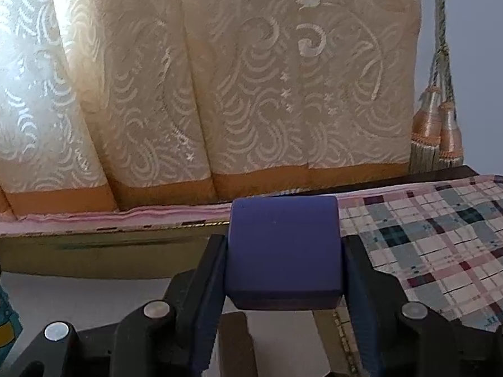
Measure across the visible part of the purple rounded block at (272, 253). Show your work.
Actual size ≈ 3.8 cm
Edges: (228, 253), (342, 253)
Size in the image = 342 - 228 = 114 px
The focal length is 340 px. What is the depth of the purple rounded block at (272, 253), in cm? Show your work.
Distance from the camera = focal length · actual size / size in the image = 340 · 3.8 / 114 = 11.3 cm
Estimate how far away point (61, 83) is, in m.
0.25
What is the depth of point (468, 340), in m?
0.07
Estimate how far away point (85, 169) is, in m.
0.30
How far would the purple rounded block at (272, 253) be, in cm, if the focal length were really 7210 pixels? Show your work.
Distance from the camera = focal length · actual size / size in the image = 7210 · 3.8 / 114 = 240.3 cm
